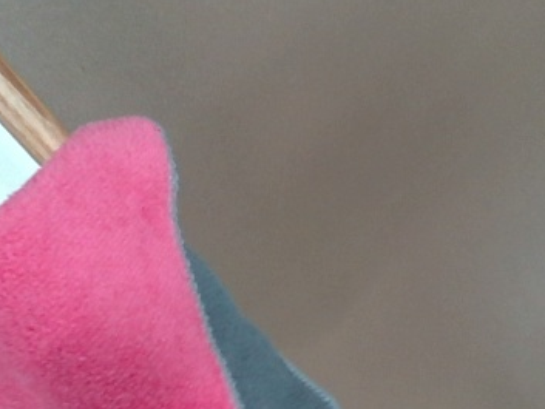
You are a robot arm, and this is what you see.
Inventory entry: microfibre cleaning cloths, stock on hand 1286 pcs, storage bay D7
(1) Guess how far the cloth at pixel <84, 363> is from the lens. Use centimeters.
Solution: 16.4 centimeters
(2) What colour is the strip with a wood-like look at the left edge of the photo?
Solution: Light brown
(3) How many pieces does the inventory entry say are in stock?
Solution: 1286 pcs
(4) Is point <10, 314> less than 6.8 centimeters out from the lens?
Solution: No
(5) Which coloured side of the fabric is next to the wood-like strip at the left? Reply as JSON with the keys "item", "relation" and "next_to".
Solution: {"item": "pink side of the fabric", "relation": "next to", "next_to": "wood-like strip"}
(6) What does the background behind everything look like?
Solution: A plain brownish-grey surface
